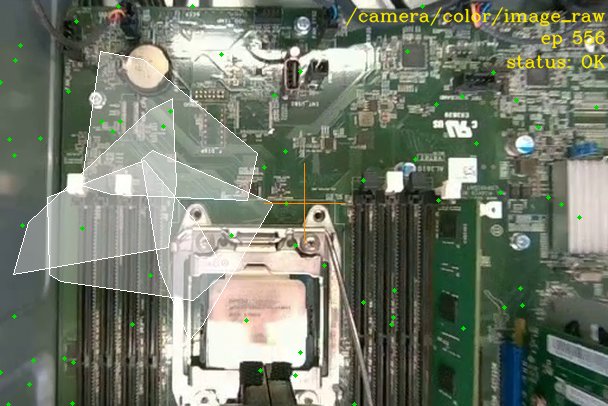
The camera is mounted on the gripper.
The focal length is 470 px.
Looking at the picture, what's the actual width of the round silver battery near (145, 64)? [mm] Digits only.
23
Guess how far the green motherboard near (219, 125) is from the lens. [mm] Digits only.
216
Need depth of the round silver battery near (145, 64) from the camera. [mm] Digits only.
211
